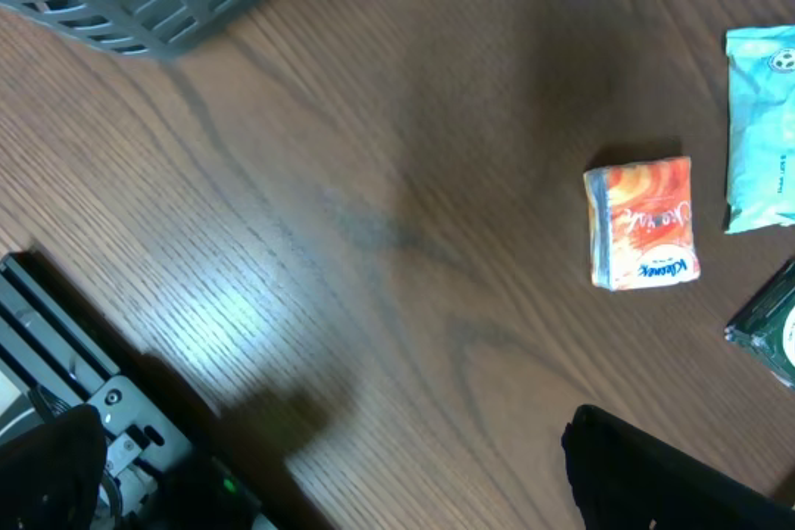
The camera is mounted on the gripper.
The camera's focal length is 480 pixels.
Say whether the orange tissue pack is left of the gripper.

nope

How much approach distance remains between the fingertips and the dark green packet, in inches?

6.8

Could you work out how far sideways the hand needs to shift to line up with the dark green packet, in inches? Count right as positive.

10.3

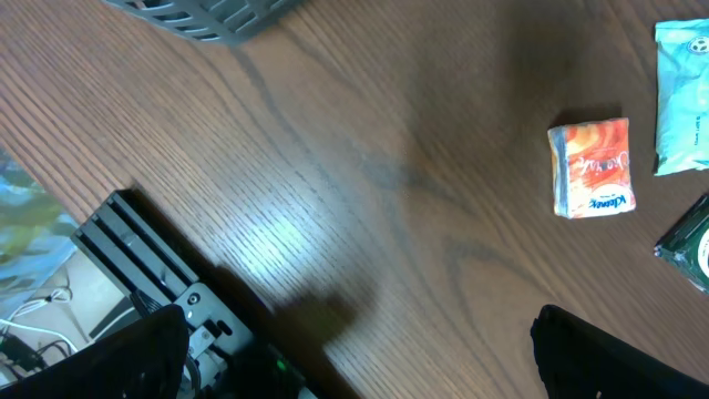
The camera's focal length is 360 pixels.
Say whether the orange packet at column 589, row 144 is left of the gripper.

nope

How much approach distance remains between the fingertips and the dark green packet at column 682, row 245, in inches?

6.7

Could you work out how far sideways the hand needs to shift to line up with the dark green packet at column 682, row 245, in inches? Use signs: + is right.

10.3

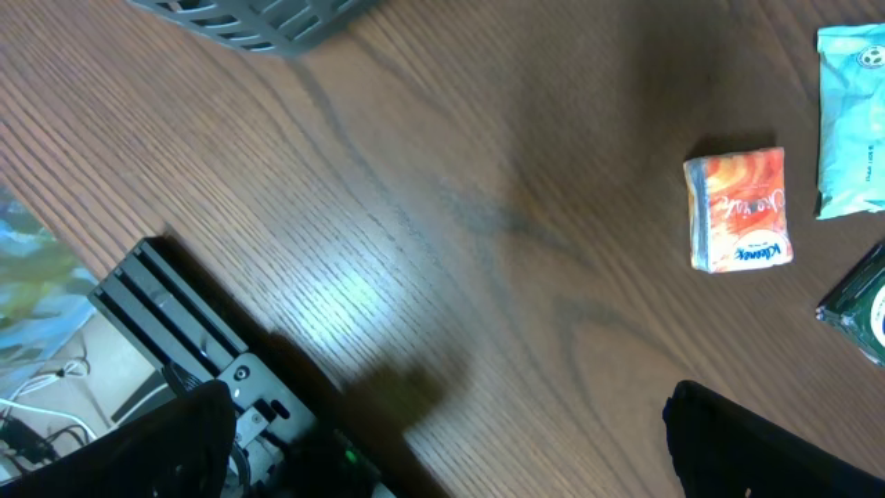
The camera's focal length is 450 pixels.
Say whether the dark green packet at column 852, row 305 is left of the gripper.

nope

How much approach distance remains between the fingertips and the dark green packet at column 852, row 305, in inches?

6.8

Could you work out how far sideways the hand needs to shift to line up with the orange packet at column 736, row 181, in inches? Count right as positive.

6.9

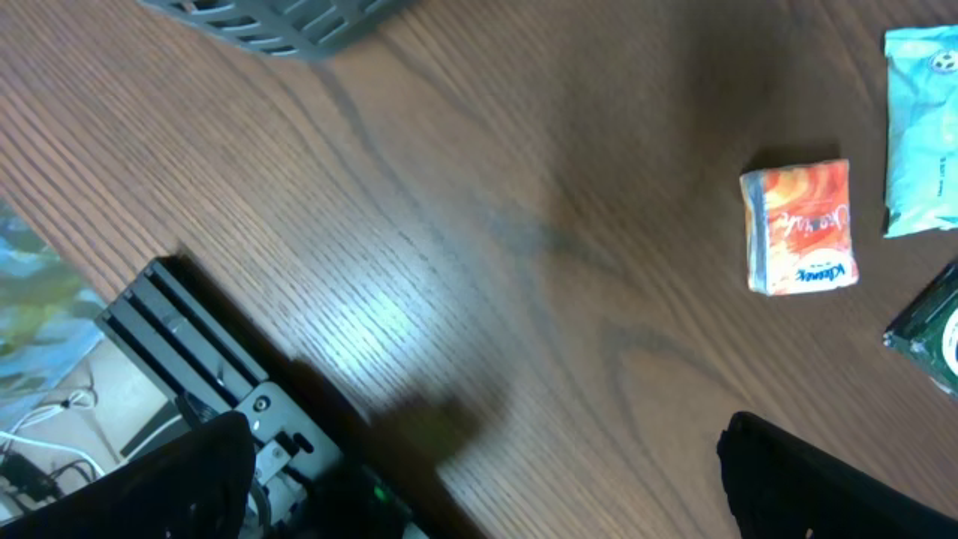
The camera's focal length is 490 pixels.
Say whether the dark green packet at column 922, row 330 is left of the gripper.

nope

How much approach distance remains between the fingertips and the orange packet at column 797, row 195, in inches?

7.5

Could you work out how far sideways the hand needs to shift to line up with the orange packet at column 797, row 195, in inches? Positive means right.

6.9

